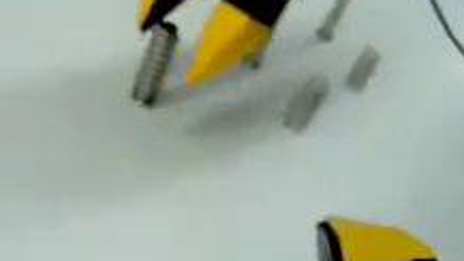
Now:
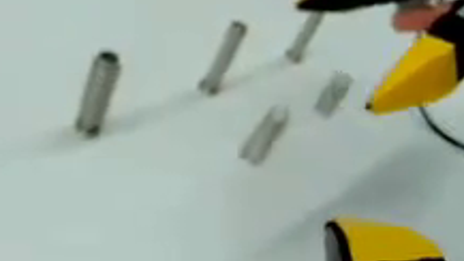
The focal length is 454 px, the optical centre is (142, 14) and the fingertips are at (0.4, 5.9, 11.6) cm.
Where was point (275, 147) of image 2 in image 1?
[313, 119]
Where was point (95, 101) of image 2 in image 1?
[150, 74]
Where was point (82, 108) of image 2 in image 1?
[136, 82]
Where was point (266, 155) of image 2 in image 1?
[305, 126]
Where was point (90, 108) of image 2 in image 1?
[146, 81]
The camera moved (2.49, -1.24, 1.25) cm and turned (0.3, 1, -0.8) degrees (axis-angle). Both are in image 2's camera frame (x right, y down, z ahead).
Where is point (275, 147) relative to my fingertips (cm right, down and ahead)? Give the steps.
In image 1: (313, 119)
Lens distortion: too large to triangulate
Depth: about 28.9 cm
Right of the camera: about 9.0 cm
Down from the camera: about 9.0 cm
From the fingertips = (right, down, depth) - fingertips = (9.0, 9.0, 28.9) - (0.4, 5.9, 11.6) = (8.6, 3.1, 17.3) cm
Is that point where the fingertips would close? no
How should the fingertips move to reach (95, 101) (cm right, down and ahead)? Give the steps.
In image 1: (150, 74)
Lens distortion: small
Without the rotation = (150, 74) rotated by (-0.3, -1, 0.8) degrees = (141, 76)
Disparity in x = 141 - 95 = 46 px
Pixels from centre = 141 - 142 = -1 px
Depth = (focal length * move right - pixels from centre * move ahead) / disparity = (454 * 2.49 - (-1) * 1.25) / 46 = (1130.46 - (-1.25)) / 46 = 1131.71 / 46 = 24.6 cm
Right of the camera = (x - centre x) * depth / focal length = (95 - 142) * 24.6 / 454 = -2.5 cm
Down from the camera = (y - centre y) * depth / focal length = (101 - 14) * 24.6 / 454 = 4.7 cm
From the fingertips = (right, down, depth) - fingertips = (-2.5, 4.7, 24.6) - (0.4, 5.9, 11.6) = (-2.9, -1.2, 13.0) cm
Is that point where the fingertips would close? no
